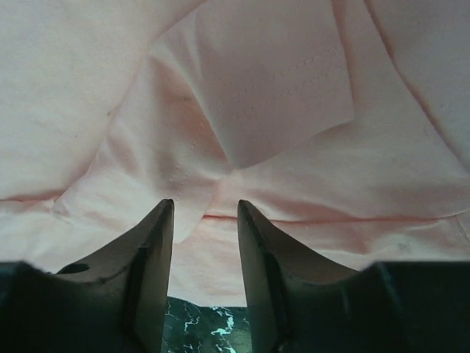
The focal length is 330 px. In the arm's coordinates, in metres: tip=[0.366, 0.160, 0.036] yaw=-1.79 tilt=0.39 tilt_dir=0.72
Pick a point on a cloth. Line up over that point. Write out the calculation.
Cloth: pixel (298, 89)
Spot straight below the gripper: (219, 175)
Gap right in the picture ≈ 0.033 m
Gap up in the picture ≈ 0.053 m
Picture right, in the arm's axes = (cos(yaw), sin(yaw)) = (cos(-1.79), sin(-1.79)) = (-0.217, -0.976)
Picture up, in the arm's axes = (-sin(yaw), cos(yaw)) = (0.976, -0.217)
Move = gap right × picture right + gap up × picture up = 0.033 × (-0.217, -0.976) + 0.053 × (0.976, -0.217) = (0.045, -0.044) m
Target = tip + move = (0.366, 0.160) + (0.045, -0.044) = (0.411, 0.116) m
Length of the move = √(0.045² + (-0.044)²) = 0.063 m
Lined up already (within 0.02 m)? 0.063 ≥ 0.02, so no
